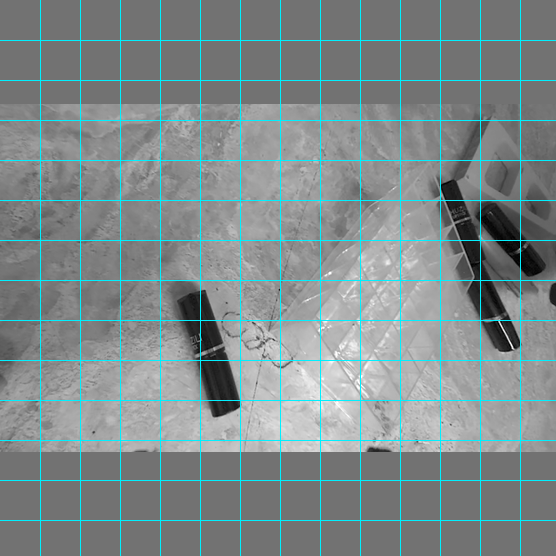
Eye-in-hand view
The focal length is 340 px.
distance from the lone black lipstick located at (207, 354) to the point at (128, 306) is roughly 6 cm
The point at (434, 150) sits 35 cm from the camera.
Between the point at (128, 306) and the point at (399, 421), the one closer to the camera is the point at (128, 306).
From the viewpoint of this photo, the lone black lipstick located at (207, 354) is 22 cm away.
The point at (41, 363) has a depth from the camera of 20 cm.
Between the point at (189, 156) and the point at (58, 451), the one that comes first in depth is the point at (58, 451).
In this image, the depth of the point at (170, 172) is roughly 25 cm.
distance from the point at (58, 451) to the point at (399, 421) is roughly 24 cm
